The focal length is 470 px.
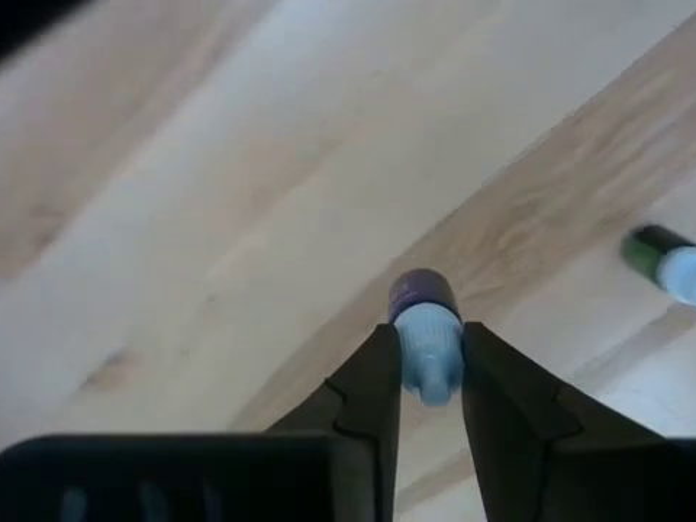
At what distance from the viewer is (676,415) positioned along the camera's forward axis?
0.20 m

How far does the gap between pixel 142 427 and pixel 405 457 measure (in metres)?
0.12

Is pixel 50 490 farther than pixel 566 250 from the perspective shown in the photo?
No

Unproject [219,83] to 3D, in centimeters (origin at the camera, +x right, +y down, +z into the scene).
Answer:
(-4.1, -5.7, 15.5)

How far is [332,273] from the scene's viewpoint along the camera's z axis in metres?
0.18

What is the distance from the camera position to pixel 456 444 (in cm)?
20.6

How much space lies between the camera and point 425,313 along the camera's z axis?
0.345ft

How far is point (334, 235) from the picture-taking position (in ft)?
0.57

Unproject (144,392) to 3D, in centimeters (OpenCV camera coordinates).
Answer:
(-8.4, 5.5, 20.2)

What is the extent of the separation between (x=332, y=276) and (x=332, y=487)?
0.464ft

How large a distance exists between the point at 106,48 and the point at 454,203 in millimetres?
123

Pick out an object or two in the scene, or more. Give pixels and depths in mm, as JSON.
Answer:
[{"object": "purple-bodied food coloring bottle", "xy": [425, 308], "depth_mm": 107}]

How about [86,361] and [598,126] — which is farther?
[86,361]

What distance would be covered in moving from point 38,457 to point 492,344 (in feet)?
0.24

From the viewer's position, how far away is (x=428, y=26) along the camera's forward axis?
145 millimetres

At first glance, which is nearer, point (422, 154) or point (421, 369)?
point (421, 369)

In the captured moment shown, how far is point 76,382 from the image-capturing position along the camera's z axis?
0.20 m

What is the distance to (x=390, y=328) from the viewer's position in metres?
0.10
